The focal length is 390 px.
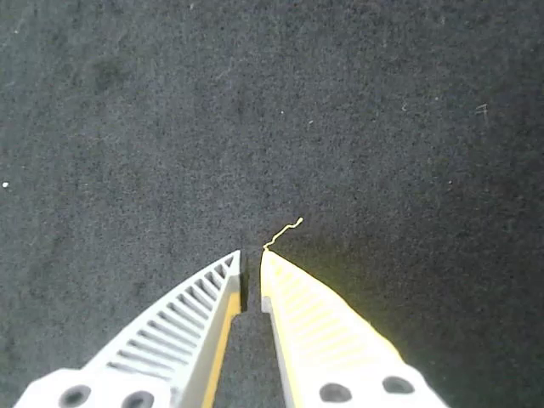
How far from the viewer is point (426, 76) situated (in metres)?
0.13

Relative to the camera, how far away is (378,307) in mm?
127

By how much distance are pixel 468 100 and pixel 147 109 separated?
0.369 ft

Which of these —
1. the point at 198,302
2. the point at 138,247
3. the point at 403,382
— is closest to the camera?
the point at 403,382

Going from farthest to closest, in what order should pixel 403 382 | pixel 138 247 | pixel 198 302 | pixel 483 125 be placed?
pixel 138 247, pixel 483 125, pixel 198 302, pixel 403 382

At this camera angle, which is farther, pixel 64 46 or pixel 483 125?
pixel 64 46

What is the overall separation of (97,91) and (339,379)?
135mm

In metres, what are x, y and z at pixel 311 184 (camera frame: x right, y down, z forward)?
(0.017, -0.005, 0.133)

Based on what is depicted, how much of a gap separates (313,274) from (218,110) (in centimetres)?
6.8

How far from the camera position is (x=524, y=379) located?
117mm

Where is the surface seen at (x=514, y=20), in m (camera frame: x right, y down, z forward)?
(0.081, -0.057, 0.124)

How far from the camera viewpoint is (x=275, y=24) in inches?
5.48

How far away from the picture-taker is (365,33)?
0.13m

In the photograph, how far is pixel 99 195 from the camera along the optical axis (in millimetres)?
149

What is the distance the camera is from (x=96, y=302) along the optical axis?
0.15 m

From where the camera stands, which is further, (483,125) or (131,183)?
(131,183)

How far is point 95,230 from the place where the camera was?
0.15m

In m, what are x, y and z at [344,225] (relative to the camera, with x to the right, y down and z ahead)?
(0.028, 0.009, 0.130)

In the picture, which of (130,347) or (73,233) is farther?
(73,233)

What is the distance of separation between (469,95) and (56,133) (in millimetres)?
152

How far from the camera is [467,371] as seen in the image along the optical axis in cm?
12.0

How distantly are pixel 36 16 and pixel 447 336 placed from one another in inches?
7.74
